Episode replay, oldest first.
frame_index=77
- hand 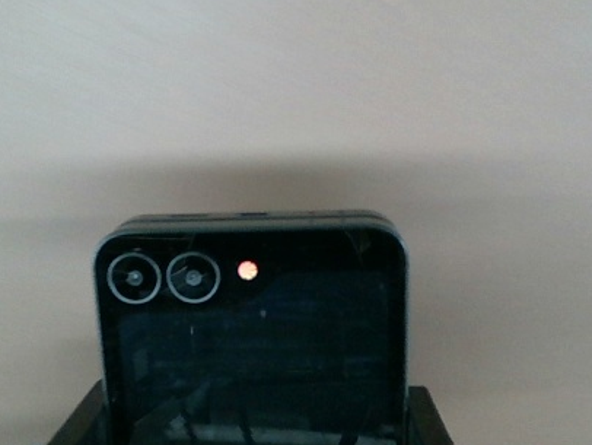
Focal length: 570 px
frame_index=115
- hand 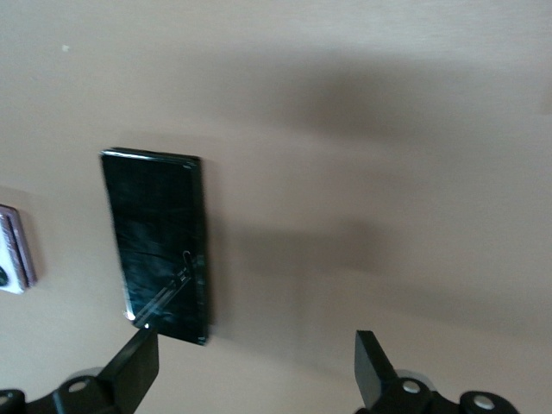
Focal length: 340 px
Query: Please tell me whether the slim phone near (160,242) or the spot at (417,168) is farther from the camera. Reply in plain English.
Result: The slim phone near (160,242) is further.
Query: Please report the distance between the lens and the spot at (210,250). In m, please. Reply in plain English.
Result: I'd say 0.247 metres.
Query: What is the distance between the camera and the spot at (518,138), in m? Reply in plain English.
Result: 0.164 metres.
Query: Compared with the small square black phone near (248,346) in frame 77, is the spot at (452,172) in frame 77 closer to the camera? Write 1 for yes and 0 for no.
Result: 0
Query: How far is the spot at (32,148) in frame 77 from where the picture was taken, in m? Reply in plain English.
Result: Close to 0.204 metres.
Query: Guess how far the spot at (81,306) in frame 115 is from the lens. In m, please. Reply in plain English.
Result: Roughly 0.318 metres from the viewpoint.
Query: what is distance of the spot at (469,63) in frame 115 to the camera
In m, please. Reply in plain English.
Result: Looks like 0.155 metres.
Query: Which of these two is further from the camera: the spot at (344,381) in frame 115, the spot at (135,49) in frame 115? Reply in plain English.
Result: The spot at (344,381) in frame 115 is more distant.
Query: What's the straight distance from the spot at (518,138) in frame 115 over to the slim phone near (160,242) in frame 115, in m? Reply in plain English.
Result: Roughly 0.228 metres.
